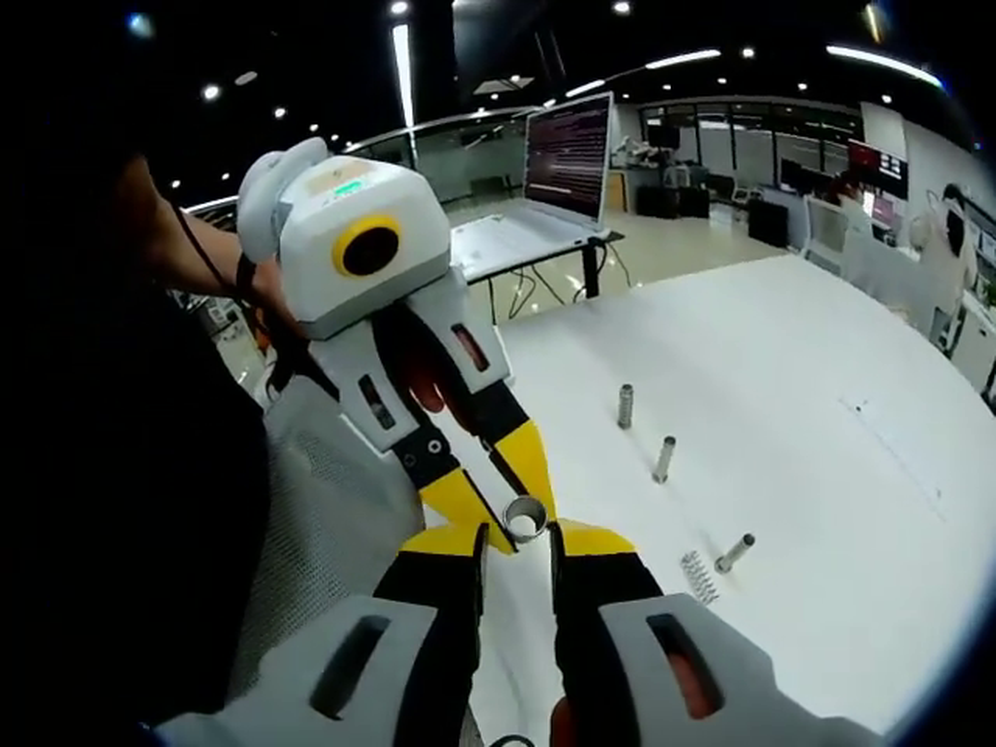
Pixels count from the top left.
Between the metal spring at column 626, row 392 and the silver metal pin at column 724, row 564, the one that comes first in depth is the silver metal pin.
